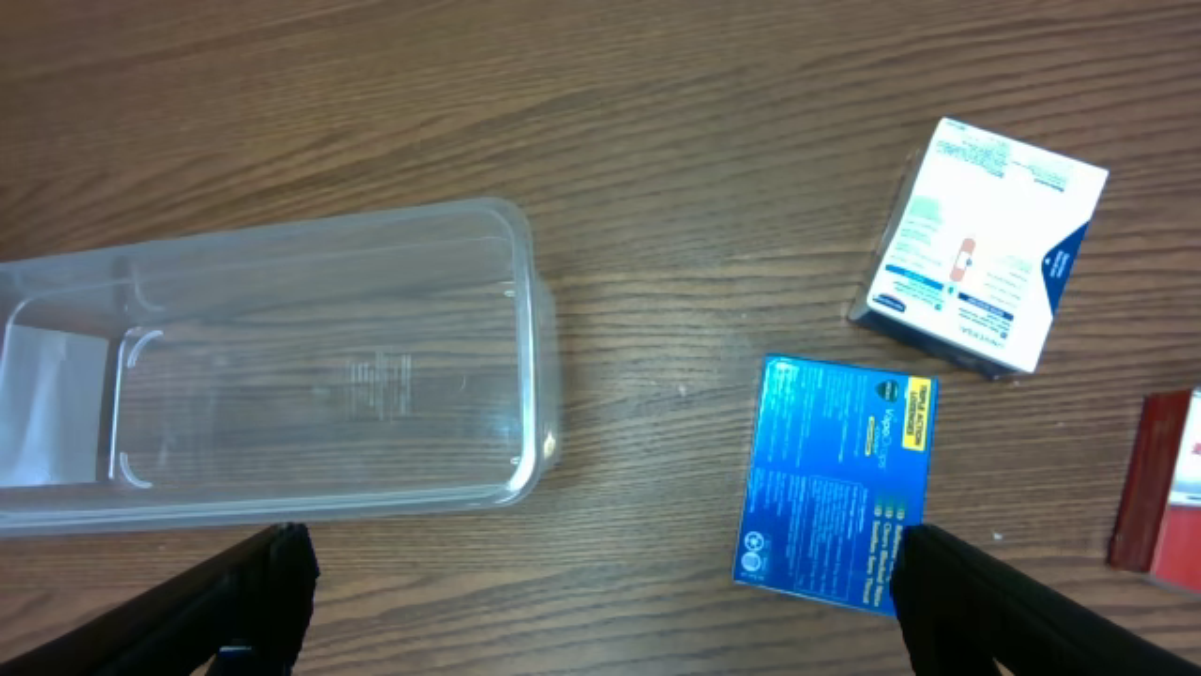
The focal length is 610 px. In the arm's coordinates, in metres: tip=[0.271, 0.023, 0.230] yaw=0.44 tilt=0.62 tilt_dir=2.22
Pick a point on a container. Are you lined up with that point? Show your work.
Container: pixel (293, 368)
Spot straight below the gripper: (661, 478)
Error right in the picture ≈ -0.228 m
Error up in the picture ≈ 0.063 m
Picture right, in the arm's axes = (cos(yaw), sin(yaw)) = (cos(0.44), sin(0.44)) = (0.905, 0.426)
Picture up, in the arm's axes = (-sin(yaw), cos(yaw)) = (-0.426, 0.905)
Move = error right × picture right + error up × picture up = -0.228 × (0.905, 0.426) + 0.063 × (-0.426, 0.905) = (-0.233, -0.040) m
Goal = tip + move = (0.271, 0.023) + (-0.233, -0.040) = (0.038, -0.017) m
Length of the move = √((-0.233)² + (-0.040)²) = 0.236 m
Lined up (within 0.02 m)? 0.236 ≥ 0.02, so no
